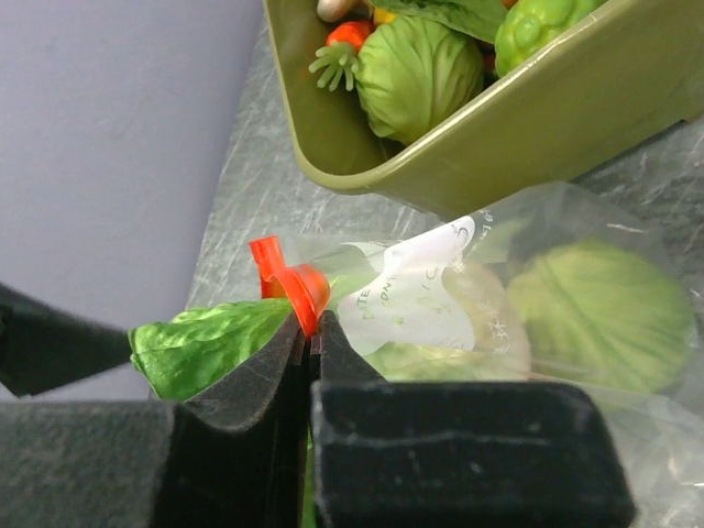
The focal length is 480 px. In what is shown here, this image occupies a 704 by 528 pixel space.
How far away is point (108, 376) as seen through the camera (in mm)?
653

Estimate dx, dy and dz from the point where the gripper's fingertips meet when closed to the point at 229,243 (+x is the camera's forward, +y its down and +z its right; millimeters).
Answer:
(508, -46, -159)

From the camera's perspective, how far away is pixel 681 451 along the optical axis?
268 mm

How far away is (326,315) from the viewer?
143mm

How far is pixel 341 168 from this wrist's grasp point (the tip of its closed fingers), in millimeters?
208

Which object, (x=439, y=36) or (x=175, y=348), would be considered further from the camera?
(x=439, y=36)

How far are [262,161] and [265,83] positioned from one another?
0.131 m

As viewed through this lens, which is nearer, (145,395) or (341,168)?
(341,168)

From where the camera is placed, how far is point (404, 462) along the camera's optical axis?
0.032 m

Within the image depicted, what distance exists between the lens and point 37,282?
57.0 cm

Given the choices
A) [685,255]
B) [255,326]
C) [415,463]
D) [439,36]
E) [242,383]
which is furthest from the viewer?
[439,36]

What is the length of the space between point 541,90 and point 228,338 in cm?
18.8

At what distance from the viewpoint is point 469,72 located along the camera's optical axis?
35.3cm

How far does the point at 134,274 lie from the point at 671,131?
62.6 cm

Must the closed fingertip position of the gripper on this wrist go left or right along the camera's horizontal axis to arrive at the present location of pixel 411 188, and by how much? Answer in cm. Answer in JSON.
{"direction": "right", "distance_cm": 4.8}

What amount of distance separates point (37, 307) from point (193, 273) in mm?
516

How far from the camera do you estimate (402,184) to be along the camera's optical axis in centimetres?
27.9

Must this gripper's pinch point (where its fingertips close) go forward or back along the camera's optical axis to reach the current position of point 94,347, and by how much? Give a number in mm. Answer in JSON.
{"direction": "forward", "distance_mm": 66}

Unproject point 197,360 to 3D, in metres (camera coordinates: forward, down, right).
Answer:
(0.174, 0.035, -0.057)

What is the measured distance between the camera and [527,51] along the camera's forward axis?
24.8 centimetres

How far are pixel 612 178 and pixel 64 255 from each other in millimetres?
606

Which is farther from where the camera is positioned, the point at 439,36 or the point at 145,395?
the point at 145,395

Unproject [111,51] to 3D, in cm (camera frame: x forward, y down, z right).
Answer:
(60.8, -28.0, -31.6)

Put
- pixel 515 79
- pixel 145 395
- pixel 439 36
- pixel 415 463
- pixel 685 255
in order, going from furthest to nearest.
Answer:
1. pixel 145 395
2. pixel 439 36
3. pixel 685 255
4. pixel 515 79
5. pixel 415 463

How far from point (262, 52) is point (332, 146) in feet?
1.489

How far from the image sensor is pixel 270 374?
95 millimetres

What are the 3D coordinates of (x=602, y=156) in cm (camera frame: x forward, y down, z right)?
(32.5, -7.2, 16.7)
